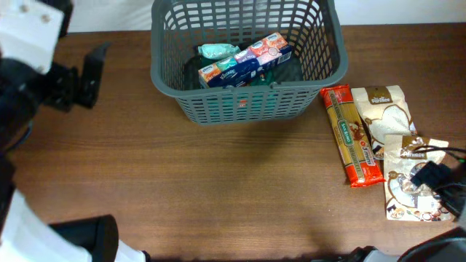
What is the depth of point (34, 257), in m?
0.326
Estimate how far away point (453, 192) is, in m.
0.645
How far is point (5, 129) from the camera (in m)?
0.307
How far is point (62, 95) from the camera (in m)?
0.377
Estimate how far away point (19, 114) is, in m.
0.323
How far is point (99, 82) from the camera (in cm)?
39.1
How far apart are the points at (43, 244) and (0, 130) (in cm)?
12.5
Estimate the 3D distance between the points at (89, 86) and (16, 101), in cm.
8.4
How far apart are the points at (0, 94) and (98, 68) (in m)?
0.098
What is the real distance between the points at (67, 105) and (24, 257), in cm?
16.8
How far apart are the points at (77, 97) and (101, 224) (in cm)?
18.4
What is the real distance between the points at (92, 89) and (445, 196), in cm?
68.2
